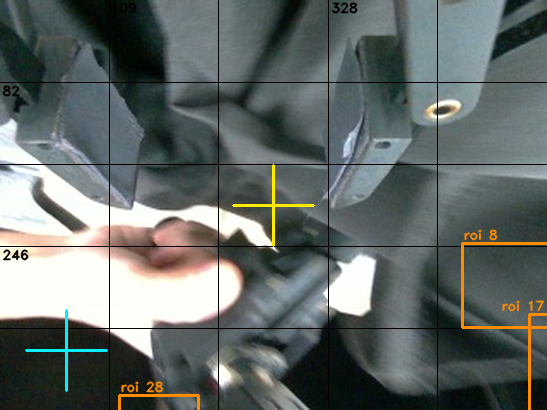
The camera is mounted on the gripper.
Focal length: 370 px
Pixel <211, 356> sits 164mm from the camera.
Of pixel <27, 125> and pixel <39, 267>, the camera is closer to pixel <27, 125>.
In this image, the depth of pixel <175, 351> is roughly 167mm.
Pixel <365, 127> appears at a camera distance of 72mm.
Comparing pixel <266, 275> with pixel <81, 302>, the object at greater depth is pixel <81, 302>.
